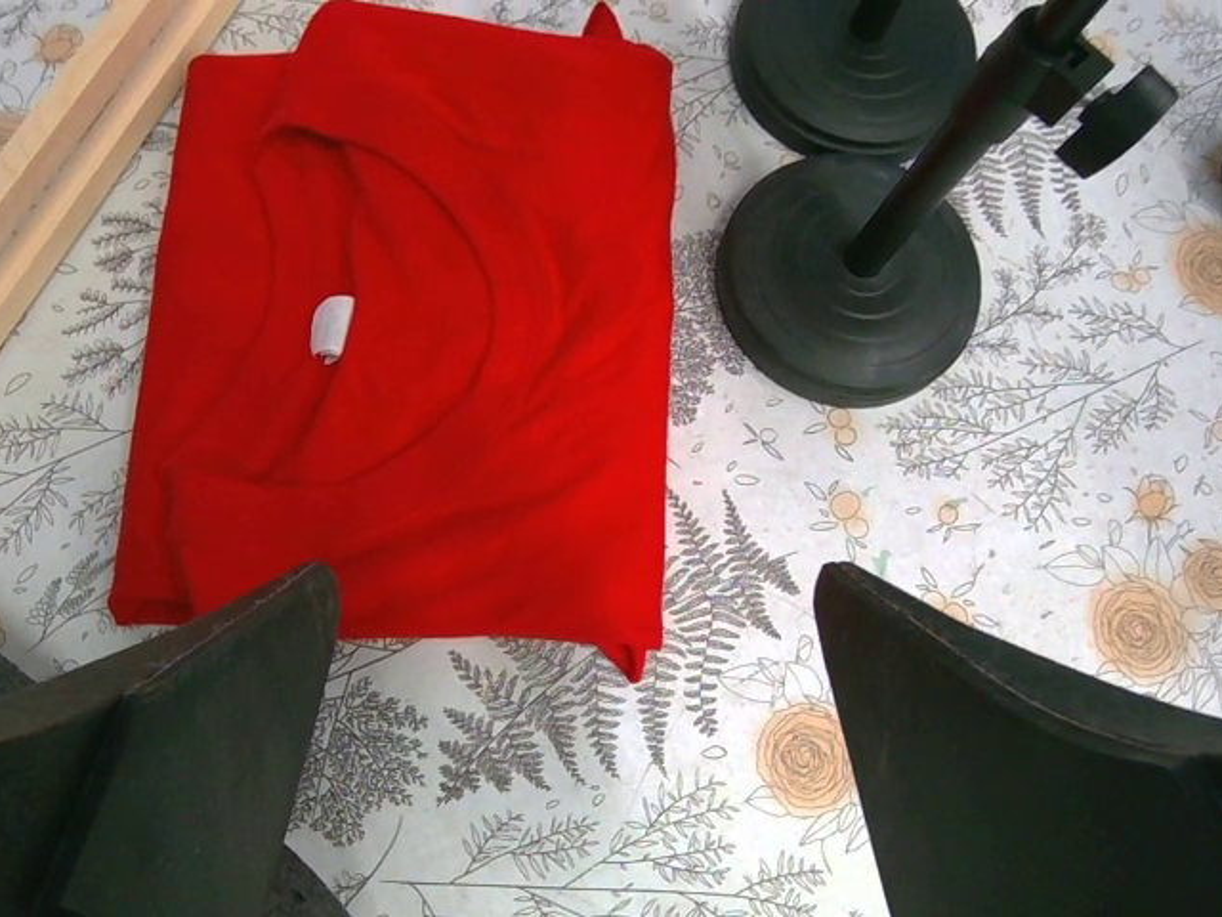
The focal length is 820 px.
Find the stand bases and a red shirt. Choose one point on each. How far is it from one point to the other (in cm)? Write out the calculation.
Stand bases: at (846, 287), depth ≈ 32.7 cm
Red shirt: at (409, 325), depth ≈ 30.8 cm
Offset across the image ≈ 17.1 cm
Depth offset = 32.7 - 30.8 = 1.9 cm
Straight-line distance = √(offset across the image² + depth offset²) = √(17.1² + 1.9²) = 17.2 cm
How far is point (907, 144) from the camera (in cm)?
35.8
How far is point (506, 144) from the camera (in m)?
0.320
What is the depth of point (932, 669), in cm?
10.0
